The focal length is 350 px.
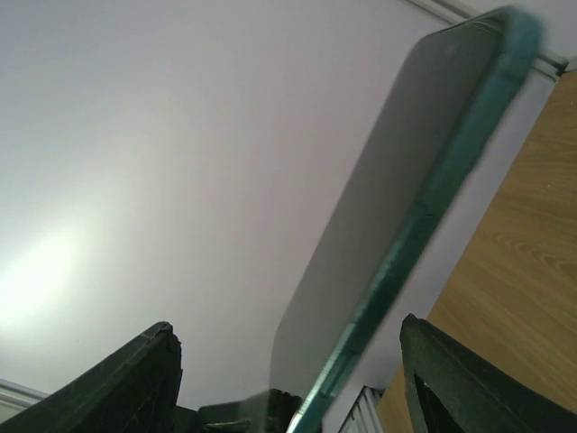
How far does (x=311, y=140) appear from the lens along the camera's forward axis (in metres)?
0.644

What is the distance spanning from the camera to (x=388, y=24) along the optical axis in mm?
604

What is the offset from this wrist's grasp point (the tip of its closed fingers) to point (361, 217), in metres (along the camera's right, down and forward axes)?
(0.023, -0.033, 0.022)

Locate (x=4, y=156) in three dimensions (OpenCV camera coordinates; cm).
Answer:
(-51.9, -11.2, 63.5)

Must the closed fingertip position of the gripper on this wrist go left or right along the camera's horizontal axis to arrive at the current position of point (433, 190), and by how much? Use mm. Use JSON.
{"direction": "right", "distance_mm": 31}

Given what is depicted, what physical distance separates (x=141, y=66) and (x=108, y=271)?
38.9 centimetres

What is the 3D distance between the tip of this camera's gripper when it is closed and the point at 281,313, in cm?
64.5

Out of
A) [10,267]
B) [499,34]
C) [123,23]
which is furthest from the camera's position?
[10,267]

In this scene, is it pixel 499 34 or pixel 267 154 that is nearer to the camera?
pixel 499 34

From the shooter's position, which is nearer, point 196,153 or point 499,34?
point 499,34

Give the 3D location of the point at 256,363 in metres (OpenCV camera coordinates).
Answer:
(-0.071, 0.308, 0.743)

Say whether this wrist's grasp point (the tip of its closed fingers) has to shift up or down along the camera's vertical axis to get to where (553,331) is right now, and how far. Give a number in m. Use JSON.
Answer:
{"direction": "down", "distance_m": 0.103}

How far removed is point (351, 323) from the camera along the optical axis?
0.295 feet

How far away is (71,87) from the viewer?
2.009ft

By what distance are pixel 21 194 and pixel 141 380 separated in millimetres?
748

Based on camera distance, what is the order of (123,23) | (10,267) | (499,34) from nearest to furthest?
(499,34) < (123,23) < (10,267)

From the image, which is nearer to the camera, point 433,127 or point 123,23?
point 433,127

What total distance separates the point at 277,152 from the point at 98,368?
0.600m

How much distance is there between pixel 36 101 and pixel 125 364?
2.382 feet

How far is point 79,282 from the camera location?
0.693 metres

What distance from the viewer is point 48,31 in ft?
1.944

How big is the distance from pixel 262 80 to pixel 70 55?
1.091 feet

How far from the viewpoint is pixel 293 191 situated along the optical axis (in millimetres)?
665

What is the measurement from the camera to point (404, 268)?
83mm

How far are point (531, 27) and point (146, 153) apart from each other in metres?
0.656

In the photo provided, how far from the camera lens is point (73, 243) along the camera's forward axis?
67.4 cm

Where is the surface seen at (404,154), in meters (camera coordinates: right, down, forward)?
(0.032, -0.018, 0.099)
